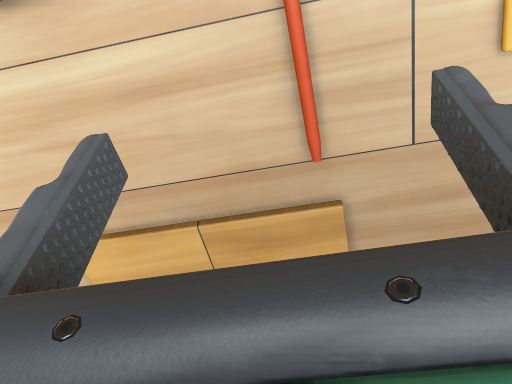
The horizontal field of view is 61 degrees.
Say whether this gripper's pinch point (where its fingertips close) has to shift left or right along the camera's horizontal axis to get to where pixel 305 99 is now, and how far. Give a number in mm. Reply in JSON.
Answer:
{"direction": "right", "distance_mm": 38}

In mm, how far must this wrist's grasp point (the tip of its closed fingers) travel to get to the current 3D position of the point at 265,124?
236

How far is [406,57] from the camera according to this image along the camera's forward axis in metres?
0.34

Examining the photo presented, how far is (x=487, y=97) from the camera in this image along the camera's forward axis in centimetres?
11.7

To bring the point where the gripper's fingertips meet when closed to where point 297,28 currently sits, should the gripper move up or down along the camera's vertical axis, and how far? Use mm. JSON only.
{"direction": "up", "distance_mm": 100}

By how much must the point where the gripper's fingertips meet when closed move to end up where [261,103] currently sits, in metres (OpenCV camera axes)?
(0.001, -0.054, 0.221)

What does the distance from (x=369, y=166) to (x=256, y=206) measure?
11.9 cm

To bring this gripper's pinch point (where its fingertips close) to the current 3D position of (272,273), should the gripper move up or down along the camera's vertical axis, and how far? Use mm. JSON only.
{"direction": "down", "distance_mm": 35}

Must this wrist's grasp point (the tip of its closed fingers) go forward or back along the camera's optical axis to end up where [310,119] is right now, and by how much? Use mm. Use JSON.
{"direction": "forward", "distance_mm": 215}

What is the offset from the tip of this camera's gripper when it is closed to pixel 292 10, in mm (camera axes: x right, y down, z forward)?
(23, -110, 163)

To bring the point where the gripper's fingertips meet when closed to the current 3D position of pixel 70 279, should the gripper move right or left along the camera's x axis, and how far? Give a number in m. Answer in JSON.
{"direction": "left", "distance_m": 0.054}

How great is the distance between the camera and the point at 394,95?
36.3 cm

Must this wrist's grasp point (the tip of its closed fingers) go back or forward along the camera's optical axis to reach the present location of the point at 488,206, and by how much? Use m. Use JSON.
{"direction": "back", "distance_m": 0.047}

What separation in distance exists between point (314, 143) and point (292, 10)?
114 mm

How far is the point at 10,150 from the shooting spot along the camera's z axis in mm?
410

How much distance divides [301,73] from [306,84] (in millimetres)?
10

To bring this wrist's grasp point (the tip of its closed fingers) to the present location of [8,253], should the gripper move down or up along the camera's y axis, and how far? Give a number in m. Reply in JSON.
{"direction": "down", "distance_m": 0.038}

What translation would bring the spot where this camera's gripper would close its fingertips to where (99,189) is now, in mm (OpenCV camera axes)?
(-55, 22, -9)

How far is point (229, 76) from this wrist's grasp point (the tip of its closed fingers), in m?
0.22

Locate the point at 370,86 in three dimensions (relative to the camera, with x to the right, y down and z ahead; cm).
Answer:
(9.6, -8.8, 35.9)
